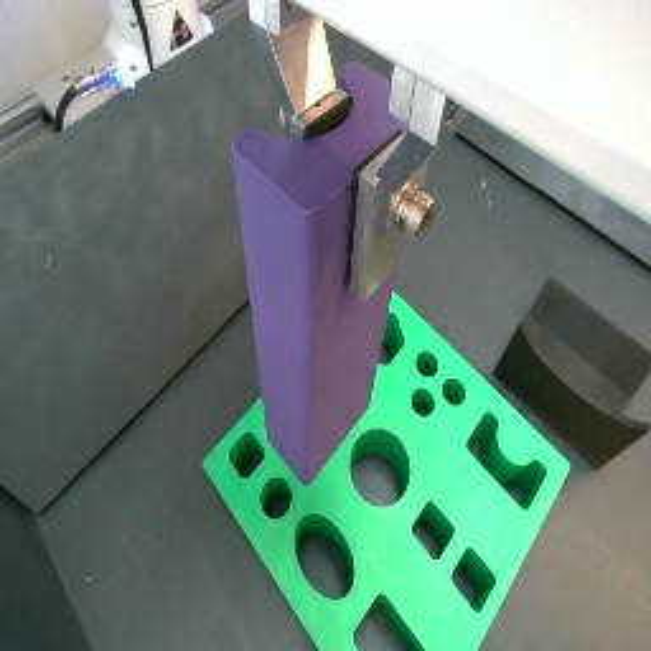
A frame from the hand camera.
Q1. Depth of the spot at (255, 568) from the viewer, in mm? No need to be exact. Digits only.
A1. 356

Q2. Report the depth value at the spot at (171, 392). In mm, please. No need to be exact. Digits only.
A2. 430

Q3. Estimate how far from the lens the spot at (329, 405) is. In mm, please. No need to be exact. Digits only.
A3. 204

